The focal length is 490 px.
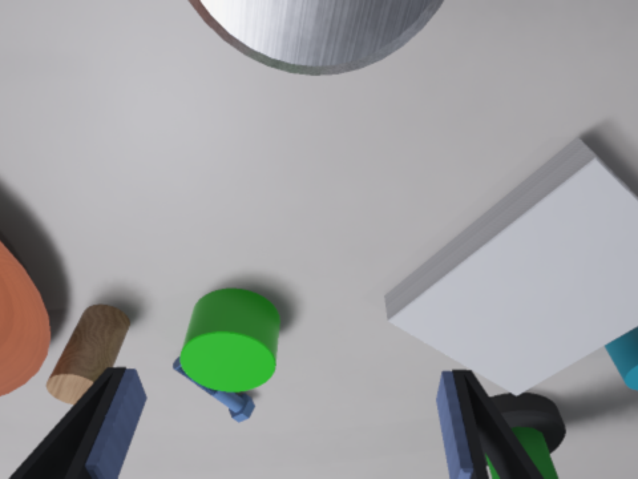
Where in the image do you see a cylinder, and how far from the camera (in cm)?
[231, 341], 30.7 cm

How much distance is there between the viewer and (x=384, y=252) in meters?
0.313

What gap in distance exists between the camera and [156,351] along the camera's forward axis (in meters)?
0.375

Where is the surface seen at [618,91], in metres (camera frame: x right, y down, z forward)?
(0.153, -0.076, 0.246)

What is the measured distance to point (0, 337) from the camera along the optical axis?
1.148ft

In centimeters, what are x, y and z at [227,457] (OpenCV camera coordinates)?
(-8.6, 20.6, 47.1)

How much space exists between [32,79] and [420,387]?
1.110 ft

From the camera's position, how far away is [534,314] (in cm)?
31.3

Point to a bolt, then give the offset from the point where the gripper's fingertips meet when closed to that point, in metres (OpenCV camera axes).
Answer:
(235,402), offset (-0.060, 0.102, 0.301)

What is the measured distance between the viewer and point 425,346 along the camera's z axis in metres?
0.370

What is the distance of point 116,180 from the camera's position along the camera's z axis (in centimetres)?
28.2

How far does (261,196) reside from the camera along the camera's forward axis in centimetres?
28.8

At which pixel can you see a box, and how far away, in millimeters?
(548, 274), 291 millimeters

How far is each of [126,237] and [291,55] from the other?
0.706 feet

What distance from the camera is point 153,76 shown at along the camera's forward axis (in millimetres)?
245

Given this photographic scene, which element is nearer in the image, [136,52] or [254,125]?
[136,52]

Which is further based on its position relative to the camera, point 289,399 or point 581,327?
point 289,399

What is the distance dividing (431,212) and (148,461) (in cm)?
37.0

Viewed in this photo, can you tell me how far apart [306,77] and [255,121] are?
0.117 ft

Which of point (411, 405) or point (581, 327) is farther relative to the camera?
point (411, 405)
